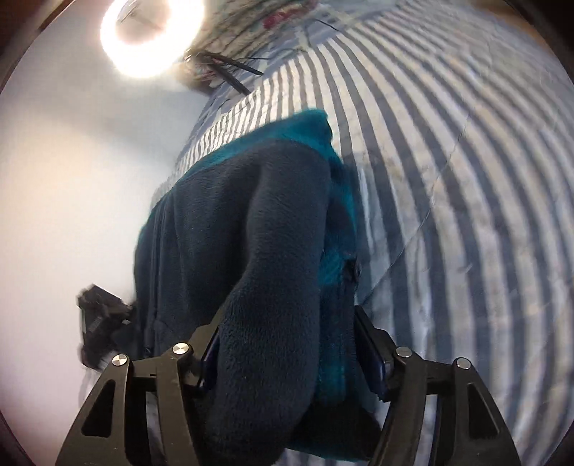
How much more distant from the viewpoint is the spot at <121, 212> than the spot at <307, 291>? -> 48.1 cm
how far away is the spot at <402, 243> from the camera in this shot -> 12.0 cm
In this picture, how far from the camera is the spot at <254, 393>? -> 6.4 cm
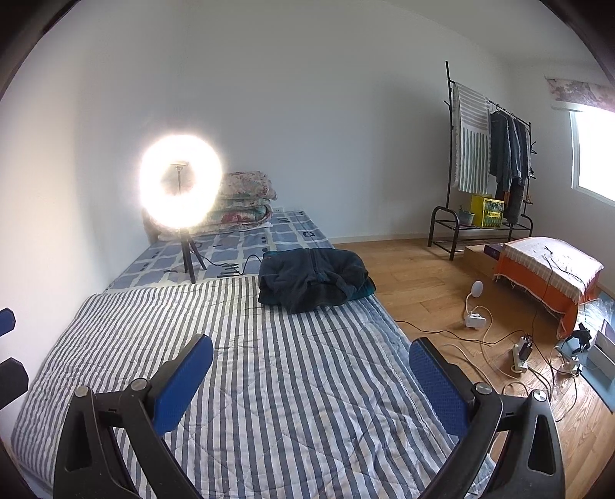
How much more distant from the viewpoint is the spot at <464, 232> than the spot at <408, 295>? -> 52.4 cm
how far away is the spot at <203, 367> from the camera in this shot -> 9.9 cm
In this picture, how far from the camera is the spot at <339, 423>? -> 30.7 cm
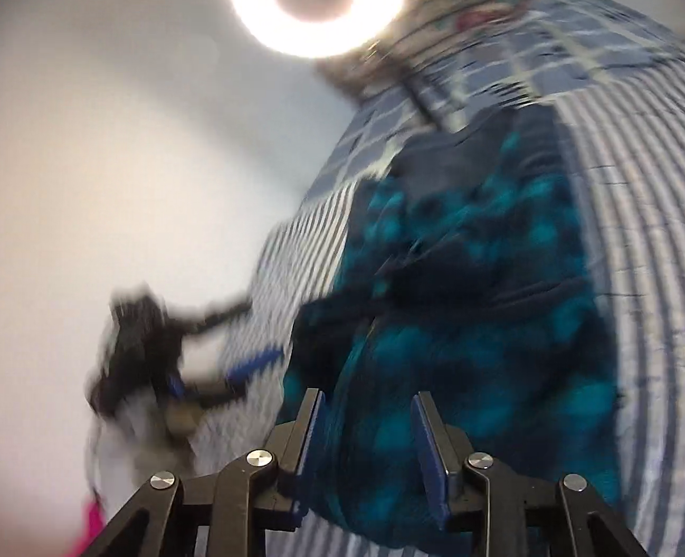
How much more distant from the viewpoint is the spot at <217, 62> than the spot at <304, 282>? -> 22.0 cm
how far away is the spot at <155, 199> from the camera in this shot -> 61.9 cm
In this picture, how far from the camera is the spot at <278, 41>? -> 45.2 cm
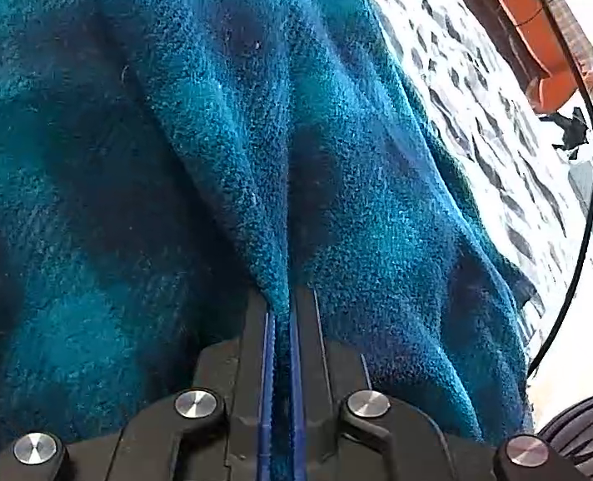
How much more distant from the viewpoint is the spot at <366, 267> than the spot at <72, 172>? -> 3.2 cm
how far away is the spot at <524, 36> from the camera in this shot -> 150.8 cm
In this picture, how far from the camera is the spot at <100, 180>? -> 12.1 cm
